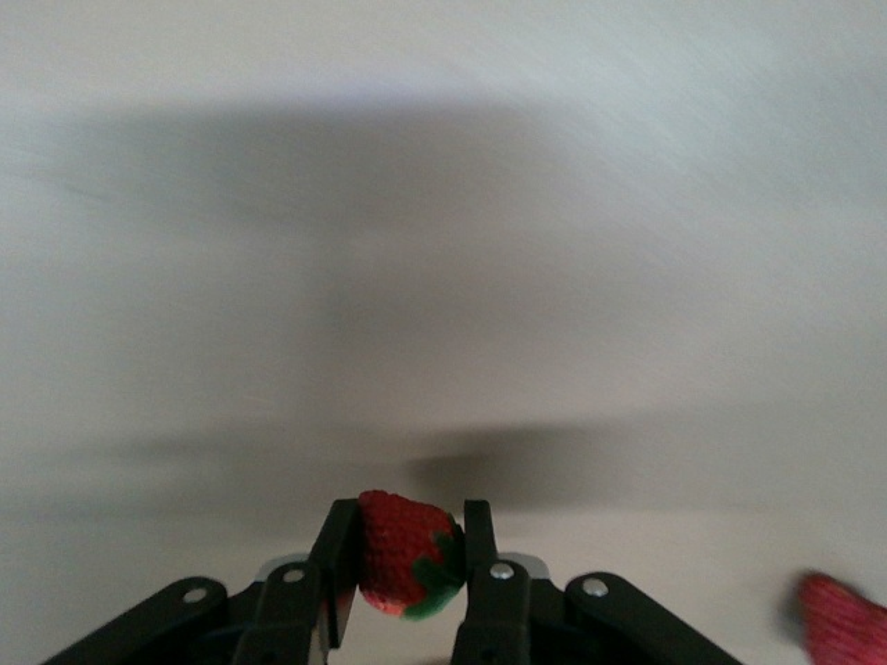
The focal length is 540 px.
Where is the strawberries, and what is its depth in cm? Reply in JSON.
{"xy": [399, 552], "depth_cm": 13.6}
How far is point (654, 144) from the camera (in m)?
0.139
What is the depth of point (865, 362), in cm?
15.6
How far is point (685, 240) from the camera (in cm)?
14.7
